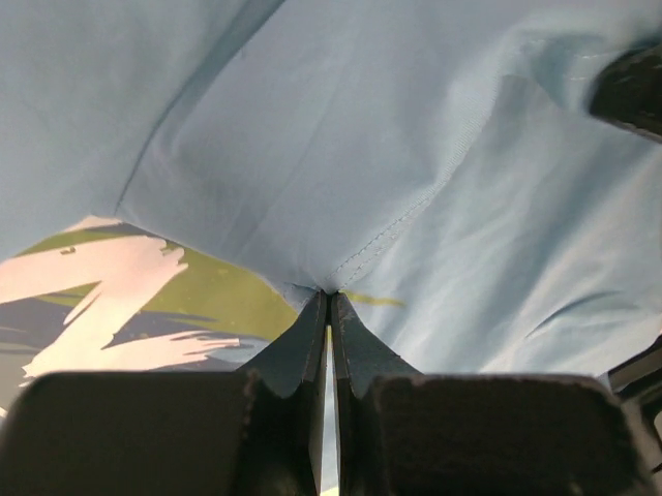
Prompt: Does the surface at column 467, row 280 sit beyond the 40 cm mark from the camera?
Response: No.

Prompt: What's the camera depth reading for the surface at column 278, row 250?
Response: The depth is 15.7 cm.

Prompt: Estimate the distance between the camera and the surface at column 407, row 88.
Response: 13.8 cm from the camera.

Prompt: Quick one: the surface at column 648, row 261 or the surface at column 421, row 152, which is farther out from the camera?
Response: Looks like the surface at column 648, row 261.

